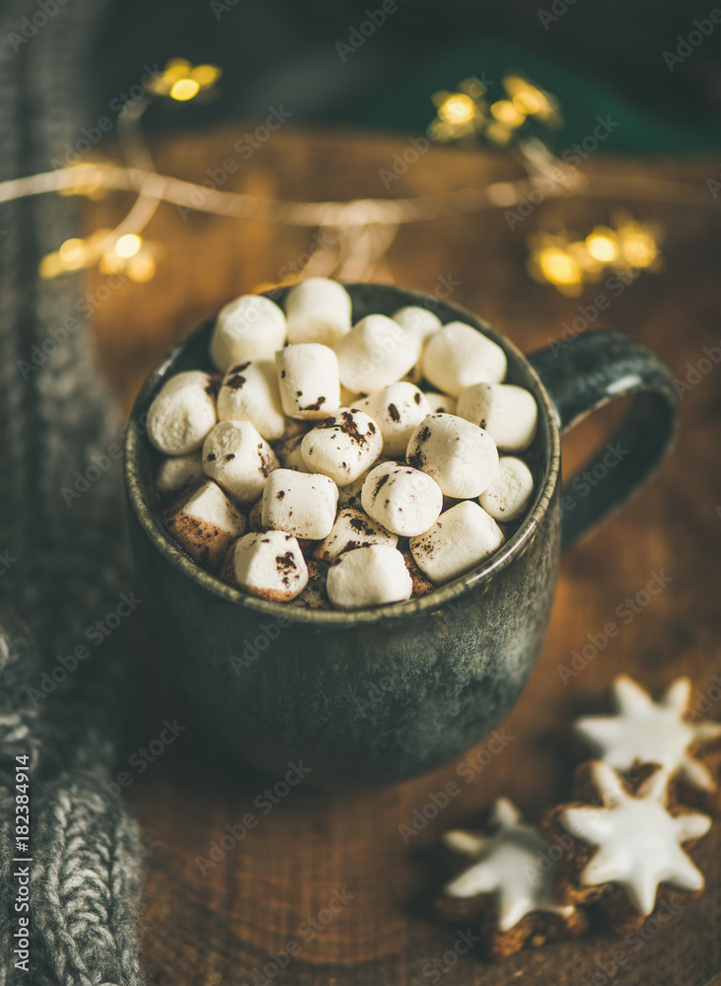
I want to know how far the mug rim is from the camera.
A) 75.8 cm
B) 24.4 cm
C) 133.4 cm
D) 43.0 cm
-> B)
Which is the more faraway one, the surface at (585,351) or the ceramic mug located at (401,647)?
A) the surface at (585,351)
B) the ceramic mug located at (401,647)
-> A)
How much farther into the scene does the mug handle located at (634,435) lie than the white marshmallow located at (457,542)?
A) 4.3 cm
B) 9.1 cm
C) 6.3 cm
D) 13.2 cm
-> C)
